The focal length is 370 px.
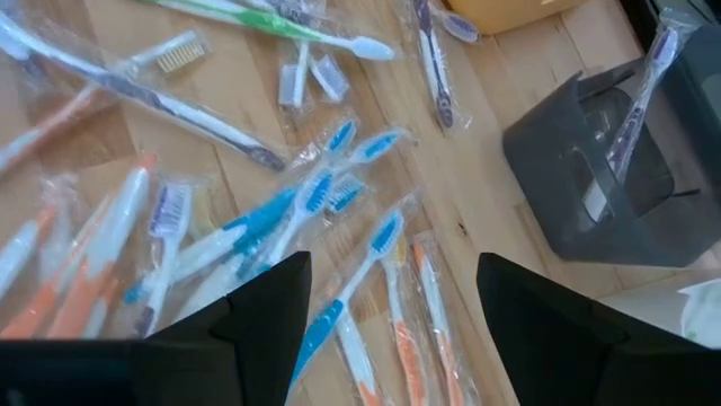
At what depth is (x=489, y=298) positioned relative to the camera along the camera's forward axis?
0.097 metres

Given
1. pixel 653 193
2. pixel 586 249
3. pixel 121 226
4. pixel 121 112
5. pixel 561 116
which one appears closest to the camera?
pixel 121 226

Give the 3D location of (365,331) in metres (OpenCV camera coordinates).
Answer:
(0.003, 0.081, 0.234)

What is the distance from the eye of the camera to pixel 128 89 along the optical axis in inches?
8.13

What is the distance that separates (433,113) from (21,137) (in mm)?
260

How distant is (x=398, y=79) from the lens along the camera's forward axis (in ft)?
0.932

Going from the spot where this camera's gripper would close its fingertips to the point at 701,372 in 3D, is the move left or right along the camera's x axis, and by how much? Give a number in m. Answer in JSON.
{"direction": "right", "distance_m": 0.030}

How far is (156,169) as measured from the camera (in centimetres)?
20.4

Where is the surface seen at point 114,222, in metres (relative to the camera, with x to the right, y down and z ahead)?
(-0.127, 0.009, 0.186)

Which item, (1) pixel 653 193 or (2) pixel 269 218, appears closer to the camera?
(2) pixel 269 218

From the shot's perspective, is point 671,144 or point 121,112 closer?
point 121,112

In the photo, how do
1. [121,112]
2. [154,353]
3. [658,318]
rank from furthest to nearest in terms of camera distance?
[658,318]
[121,112]
[154,353]

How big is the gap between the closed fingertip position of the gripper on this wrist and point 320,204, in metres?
0.110

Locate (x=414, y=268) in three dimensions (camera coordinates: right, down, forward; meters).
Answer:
(0.037, 0.045, 0.254)

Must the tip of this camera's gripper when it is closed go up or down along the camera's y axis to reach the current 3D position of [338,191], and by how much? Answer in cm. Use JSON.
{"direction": "up", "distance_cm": 2.7}

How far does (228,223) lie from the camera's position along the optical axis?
22.3 cm

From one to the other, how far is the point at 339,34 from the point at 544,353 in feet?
0.811

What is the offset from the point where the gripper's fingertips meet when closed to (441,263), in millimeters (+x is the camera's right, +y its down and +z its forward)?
(47, 23, 152)

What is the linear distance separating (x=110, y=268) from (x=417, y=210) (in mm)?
188

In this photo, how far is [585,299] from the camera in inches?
2.94

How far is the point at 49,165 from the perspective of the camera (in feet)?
0.661

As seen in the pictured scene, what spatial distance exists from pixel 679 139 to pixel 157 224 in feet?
1.543

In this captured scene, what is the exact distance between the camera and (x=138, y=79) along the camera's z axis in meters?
0.214

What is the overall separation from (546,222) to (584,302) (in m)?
0.236

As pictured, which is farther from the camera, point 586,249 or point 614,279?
point 614,279

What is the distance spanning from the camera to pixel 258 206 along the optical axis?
9.08 inches
